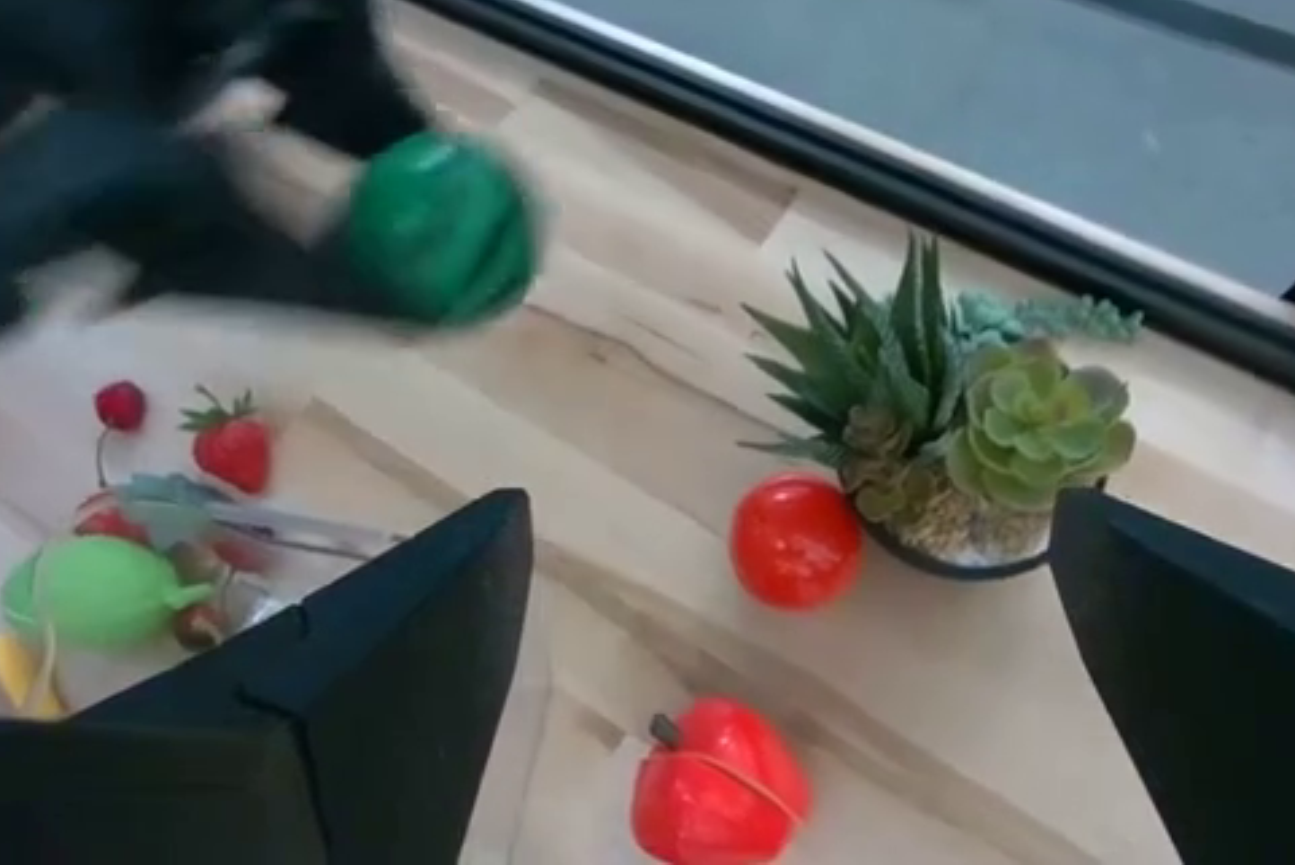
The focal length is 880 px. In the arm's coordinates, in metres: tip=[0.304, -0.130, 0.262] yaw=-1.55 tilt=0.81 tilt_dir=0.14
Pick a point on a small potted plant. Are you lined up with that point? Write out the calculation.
Small potted plant: at (957, 419)
Going straight down, the gripper lands at: (847, 709)
Error right in the image ≈ 0.045 m
Error up in the image ≈ 0.093 m
Image right, in the arm's axes = (cos(yaw), sin(yaw)) = (cos(-1.55), sin(-1.55)) = (0.021, -1.000)
Image up, in the arm's axes = (-sin(yaw), cos(yaw)) = (1.000, 0.021)
Move = error right · image right + error up · image up = 0.045 · (0.021, -1.000) + 0.093 · (1.000, 0.021) = (0.094, -0.043) m
Goal = tip + move = (0.304, -0.130) + (0.094, -0.043) = (0.398, -0.173) m
Length of the move = √(0.094² + (-0.043)²) = 0.103 m
Lined up (within 0.02 m)? 0.103 ≥ 0.02, so no
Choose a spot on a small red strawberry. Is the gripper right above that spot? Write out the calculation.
Small red strawberry: at (232, 435)
Going straight down, the gripper lands at: (847, 709)
Error right in the image ≈ -0.275 m
Error up in the image ≈ 0.117 m
Image right, in the arm's axes = (cos(yaw), sin(yaw)) = (cos(-1.55), sin(-1.55)) = (0.021, -1.000)
Image up, in the arm's axes = (-sin(yaw), cos(yaw)) = (1.000, 0.021)
Move = error right · image right + error up · image up = -0.275 · (0.021, -1.000) + 0.117 · (1.000, 0.021) = (0.111, 0.277) m
Goal = tip + move = (0.304, -0.130) + (0.111, 0.277) = (0.415, 0.147) m
Length of the move = √(0.111² + 0.277²) = 0.298 m
Lined up (within 0.02 m)? 0.298 ≥ 0.02, so no
